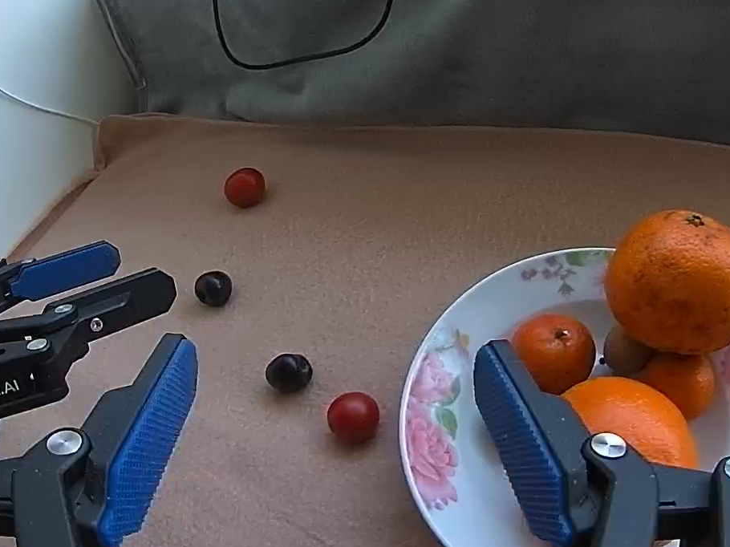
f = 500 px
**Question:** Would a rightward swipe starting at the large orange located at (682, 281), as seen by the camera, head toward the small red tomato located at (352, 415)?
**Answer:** no

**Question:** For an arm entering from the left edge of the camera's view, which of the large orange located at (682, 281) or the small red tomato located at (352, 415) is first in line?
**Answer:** the small red tomato

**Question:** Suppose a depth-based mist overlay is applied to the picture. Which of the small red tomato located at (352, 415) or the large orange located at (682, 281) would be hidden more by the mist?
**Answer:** the small red tomato

